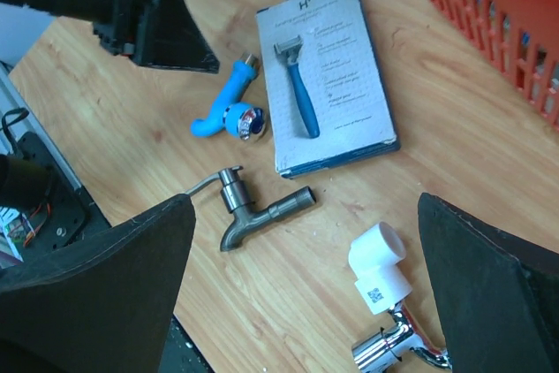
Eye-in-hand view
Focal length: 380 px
Query: If the dark grey metal tap at [252, 220] were pushed straight toward the white plastic elbow fitting at [377, 248], which way would it move from the camera's view, left or right?
Result: right
Query: If the dark grey metal tap at [252, 220] is struck on the side facing away from the white plastic elbow fitting at [377, 248], which way does it get knocked from the camera's view, right or left?
Result: right
